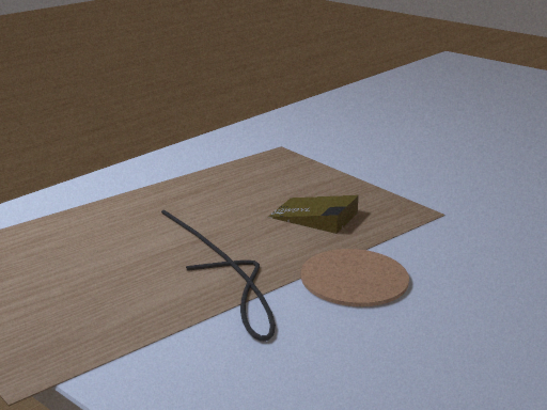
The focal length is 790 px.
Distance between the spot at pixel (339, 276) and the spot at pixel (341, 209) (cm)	11
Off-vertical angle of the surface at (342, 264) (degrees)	90
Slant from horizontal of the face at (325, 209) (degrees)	15
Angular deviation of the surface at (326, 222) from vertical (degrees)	0
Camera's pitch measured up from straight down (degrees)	65
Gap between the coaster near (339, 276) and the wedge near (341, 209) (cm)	4
